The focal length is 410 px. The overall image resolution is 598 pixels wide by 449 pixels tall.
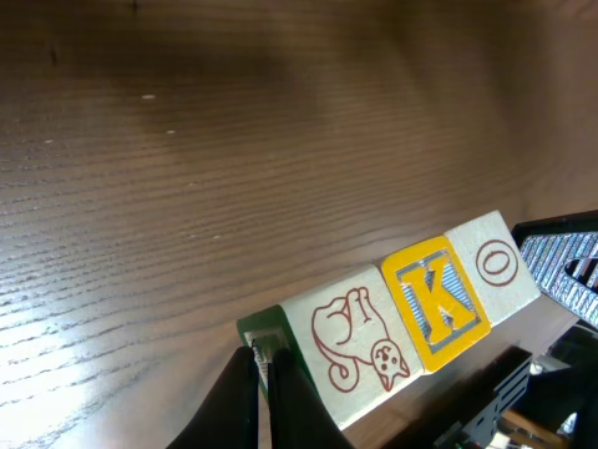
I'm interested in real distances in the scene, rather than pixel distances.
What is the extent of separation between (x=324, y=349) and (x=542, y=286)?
0.080 m

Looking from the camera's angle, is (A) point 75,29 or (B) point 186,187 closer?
(A) point 75,29

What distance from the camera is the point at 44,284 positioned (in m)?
0.155

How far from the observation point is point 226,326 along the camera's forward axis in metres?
0.221

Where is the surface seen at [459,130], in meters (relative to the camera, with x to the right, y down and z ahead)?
(0.125, -0.074, 0.330)

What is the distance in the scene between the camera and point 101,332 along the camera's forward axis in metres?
0.175

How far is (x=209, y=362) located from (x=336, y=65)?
181 mm

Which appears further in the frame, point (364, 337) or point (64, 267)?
point (64, 267)

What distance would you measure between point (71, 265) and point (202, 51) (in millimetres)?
108

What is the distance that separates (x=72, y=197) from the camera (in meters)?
0.154

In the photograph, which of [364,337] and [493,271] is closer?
[364,337]

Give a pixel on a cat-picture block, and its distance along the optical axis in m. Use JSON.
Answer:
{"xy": [355, 349], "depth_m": 0.093}

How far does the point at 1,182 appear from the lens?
13.7 centimetres

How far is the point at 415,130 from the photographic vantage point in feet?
0.964

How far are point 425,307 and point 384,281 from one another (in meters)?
0.013

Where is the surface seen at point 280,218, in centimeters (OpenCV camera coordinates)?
(-1.1, -0.3, 23.0)

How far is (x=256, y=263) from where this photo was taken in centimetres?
22.6

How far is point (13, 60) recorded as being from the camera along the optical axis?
0.431ft
